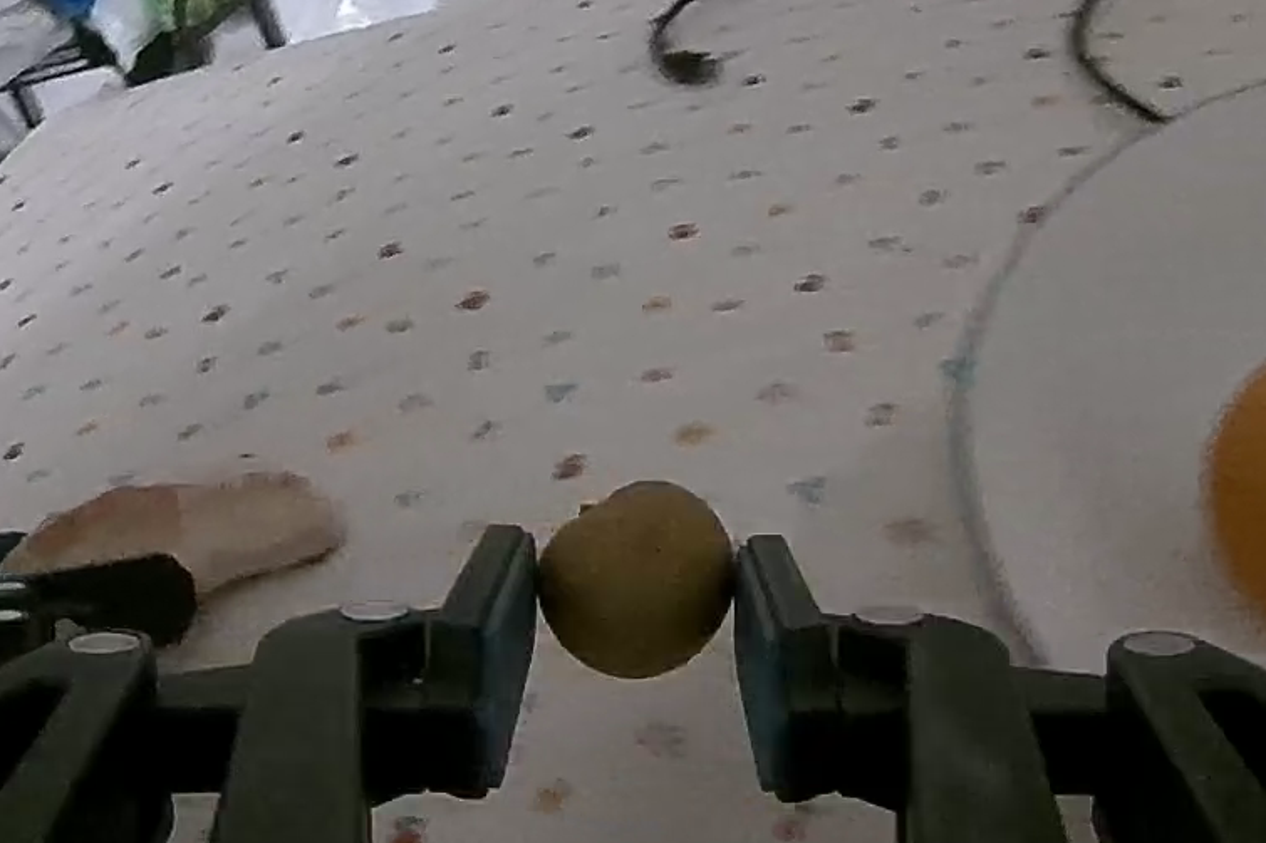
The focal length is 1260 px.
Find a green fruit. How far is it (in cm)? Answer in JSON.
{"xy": [639, 570], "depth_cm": 13.0}
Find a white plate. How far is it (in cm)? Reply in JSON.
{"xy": [1226, 237], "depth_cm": 22.1}
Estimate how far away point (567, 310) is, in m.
0.30
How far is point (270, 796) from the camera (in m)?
0.07
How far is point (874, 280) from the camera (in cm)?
28.1
